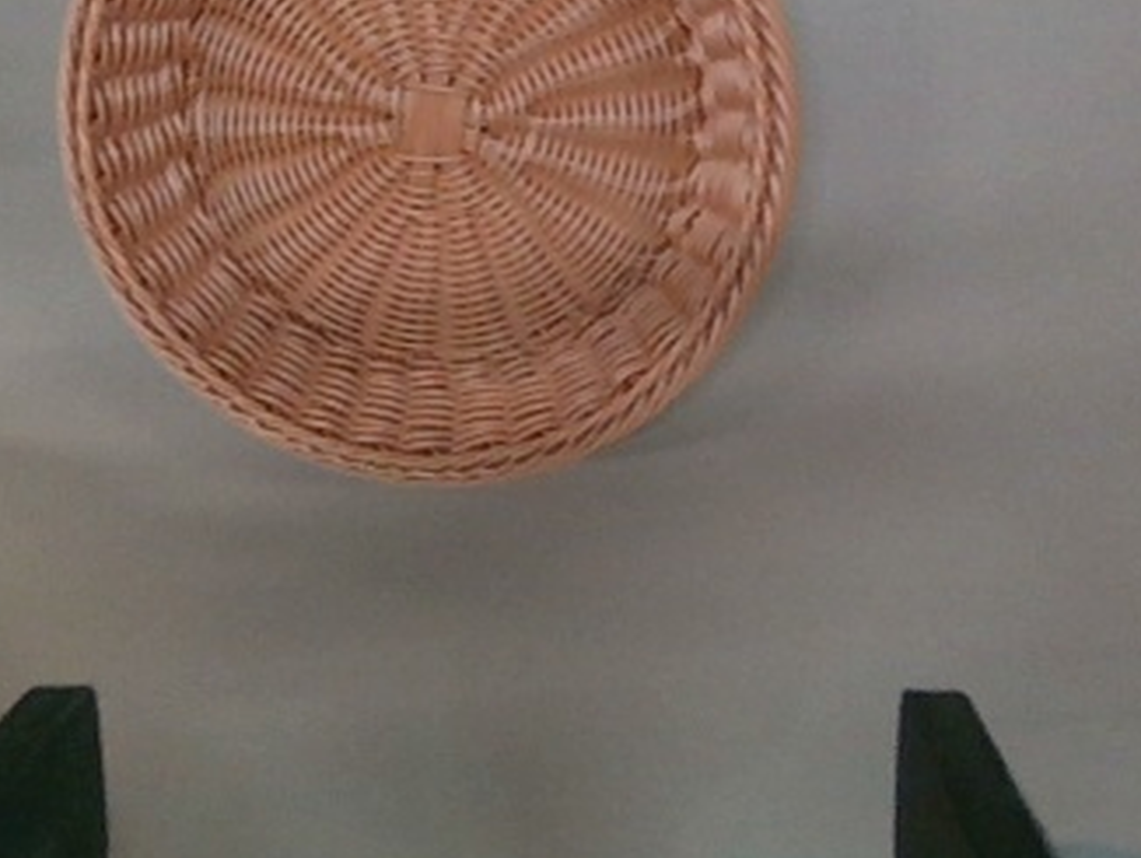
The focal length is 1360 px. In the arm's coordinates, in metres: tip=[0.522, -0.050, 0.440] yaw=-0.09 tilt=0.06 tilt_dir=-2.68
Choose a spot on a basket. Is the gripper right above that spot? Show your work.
Basket: at (428, 92)
Going straight down, the gripper lands at: (628, 203)
Gap right in the image ≈ -0.084 m
Gap up in the image ≈ 0.048 m
Image right, in the arm's axes = (cos(yaw), sin(yaw)) = (cos(-0.09), sin(-0.09)) = (0.996, -0.090)
Image up, in the arm's axes = (-sin(yaw), cos(yaw)) = (0.090, 0.996)
Move = gap right × image right + gap up × image up = -0.084 × (0.996, -0.090) + 0.048 × (0.090, 0.996) = (-0.079, 0.055) m
New position = tip + move = (0.522, -0.050) + (-0.079, 0.055) = (0.443, 0.005) m
Distance to move = √((-0.079)² + 0.055²) = 0.096 m
Lined up (within 0.02 m)? 0.096 ≥ 0.02, so no
